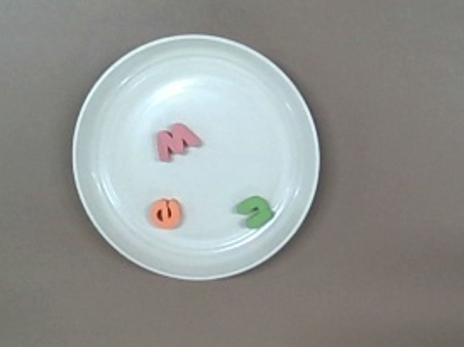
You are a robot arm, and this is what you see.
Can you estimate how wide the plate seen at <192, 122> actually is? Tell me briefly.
Side to side, the width of the plate seen at <192, 122> is about 19.8 cm.

